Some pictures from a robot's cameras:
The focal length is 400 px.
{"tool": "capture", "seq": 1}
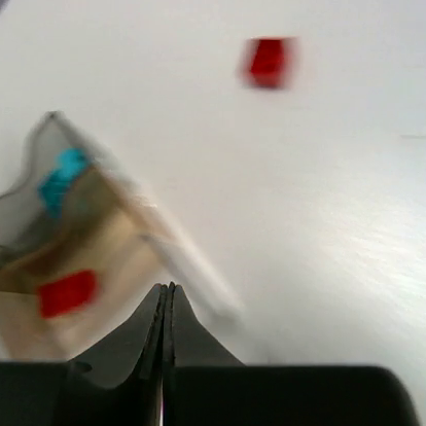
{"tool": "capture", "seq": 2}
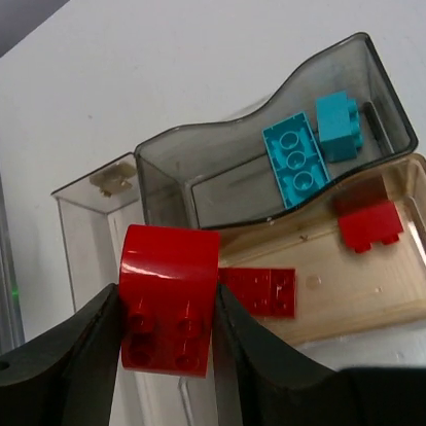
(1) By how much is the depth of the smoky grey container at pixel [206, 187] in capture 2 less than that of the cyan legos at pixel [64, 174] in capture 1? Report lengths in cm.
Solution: 5.4 cm.
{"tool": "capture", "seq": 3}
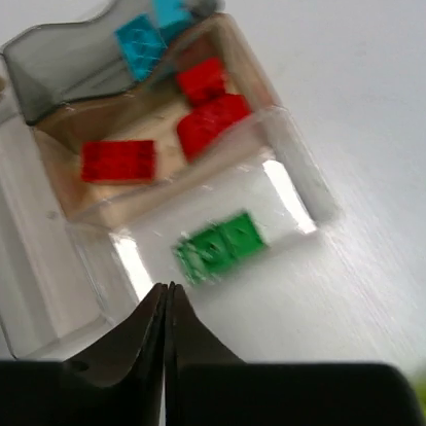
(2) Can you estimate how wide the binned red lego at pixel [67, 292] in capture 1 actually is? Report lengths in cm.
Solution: 3.3 cm.
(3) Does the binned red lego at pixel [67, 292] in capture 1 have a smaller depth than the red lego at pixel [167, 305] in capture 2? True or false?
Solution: False.
